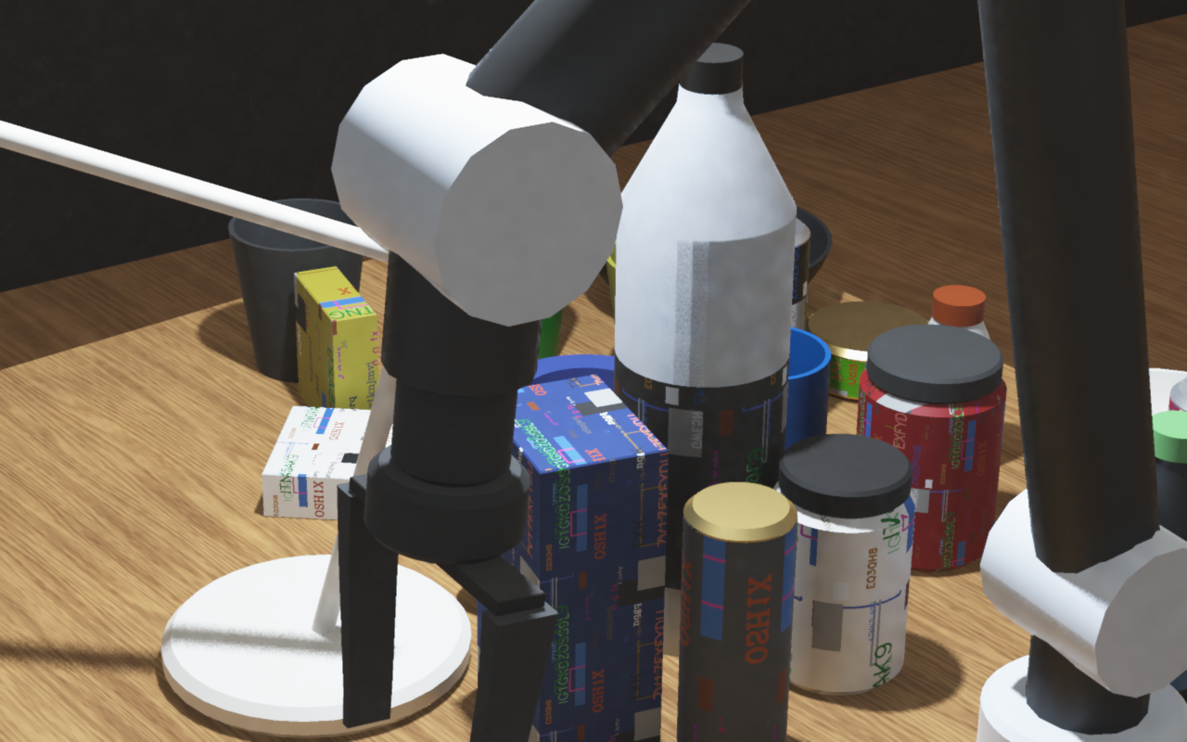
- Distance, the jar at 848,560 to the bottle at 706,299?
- 15 centimeters
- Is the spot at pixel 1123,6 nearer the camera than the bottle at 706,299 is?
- yes
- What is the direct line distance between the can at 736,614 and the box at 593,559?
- 7 centimeters
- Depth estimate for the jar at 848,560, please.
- 123 centimeters
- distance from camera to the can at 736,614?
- 117 centimeters
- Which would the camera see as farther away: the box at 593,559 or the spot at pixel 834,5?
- the spot at pixel 834,5
